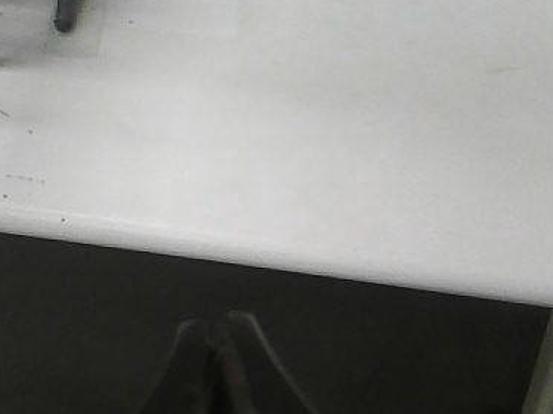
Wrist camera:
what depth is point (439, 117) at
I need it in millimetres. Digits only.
397
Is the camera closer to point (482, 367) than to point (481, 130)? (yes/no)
no
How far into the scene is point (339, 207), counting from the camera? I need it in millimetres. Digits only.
373
